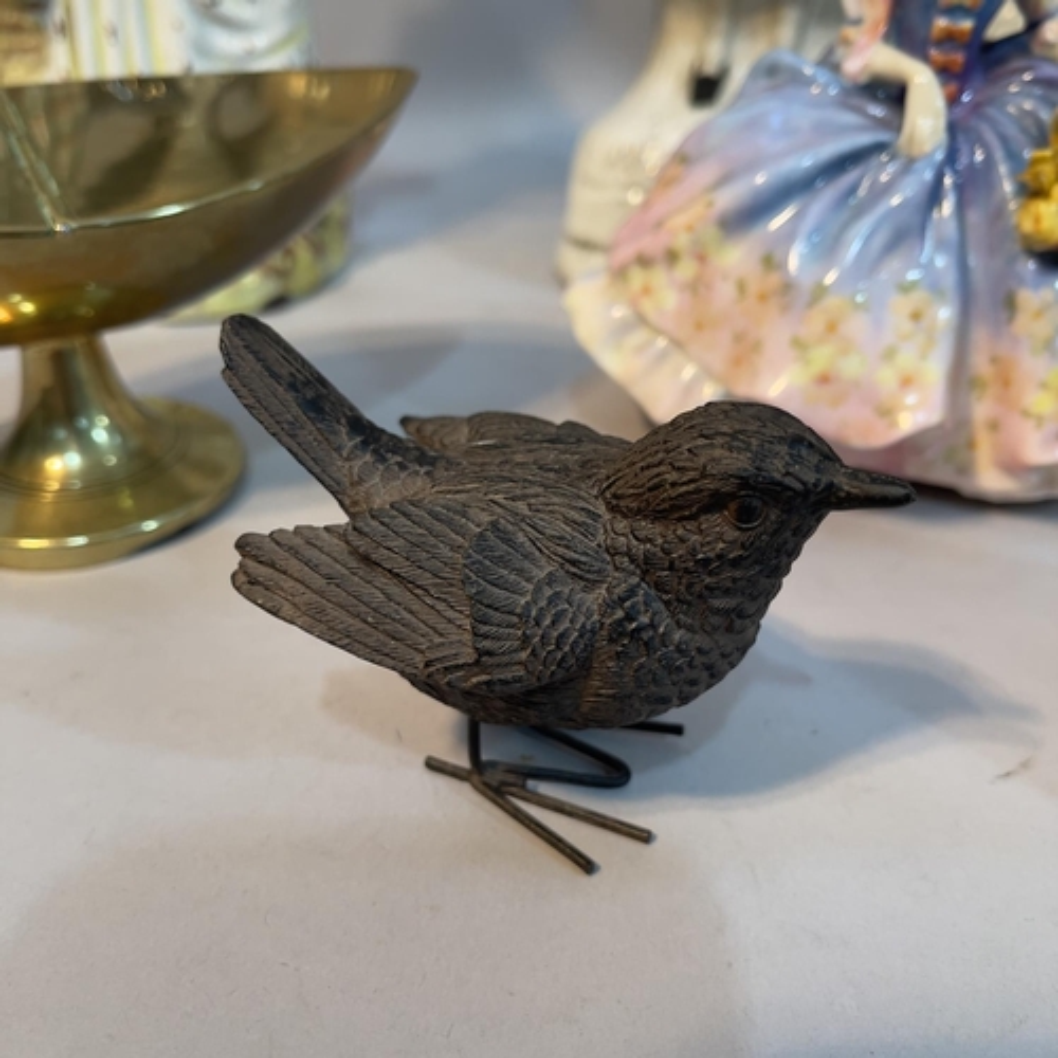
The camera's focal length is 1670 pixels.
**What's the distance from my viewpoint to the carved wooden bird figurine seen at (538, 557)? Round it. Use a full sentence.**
Looking through the camera, the carved wooden bird figurine seen at (538, 557) is about 27 cm away.

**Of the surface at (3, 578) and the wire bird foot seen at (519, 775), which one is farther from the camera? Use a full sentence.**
Of the pair the wire bird foot seen at (519, 775) and the surface at (3, 578), the one farther out is the surface at (3, 578).

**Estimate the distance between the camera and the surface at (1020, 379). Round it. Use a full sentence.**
The surface at (1020, 379) appears at a camera distance of 36 cm.

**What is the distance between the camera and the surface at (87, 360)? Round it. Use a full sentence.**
The surface at (87, 360) is at a depth of 37 cm.

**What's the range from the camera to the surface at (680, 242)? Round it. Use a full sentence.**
The camera is separated from the surface at (680, 242) by 38 cm.

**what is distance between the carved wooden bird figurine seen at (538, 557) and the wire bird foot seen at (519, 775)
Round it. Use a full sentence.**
Going straight from the carved wooden bird figurine seen at (538, 557) to the wire bird foot seen at (519, 775) covers 5 cm.

